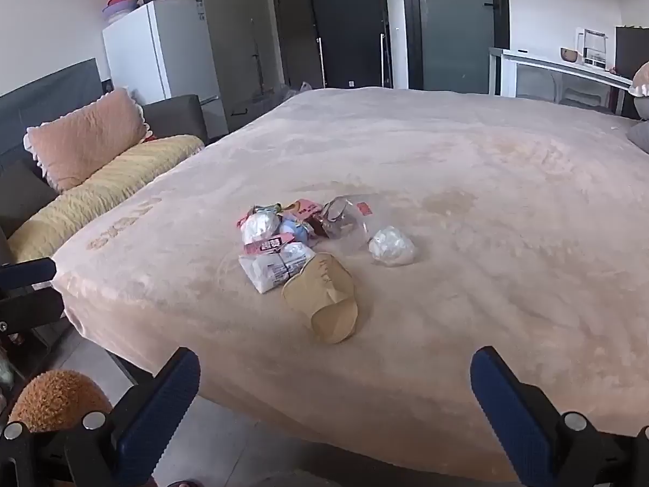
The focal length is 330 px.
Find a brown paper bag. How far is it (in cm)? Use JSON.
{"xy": [319, 293], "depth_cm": 30.4}
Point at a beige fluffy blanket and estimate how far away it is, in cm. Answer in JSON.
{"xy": [566, 251], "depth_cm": 37.7}
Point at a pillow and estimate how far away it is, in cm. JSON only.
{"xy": [69, 148], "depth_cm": 114.6}
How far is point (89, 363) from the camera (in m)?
0.874
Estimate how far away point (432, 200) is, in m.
0.510
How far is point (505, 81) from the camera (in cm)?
128.8
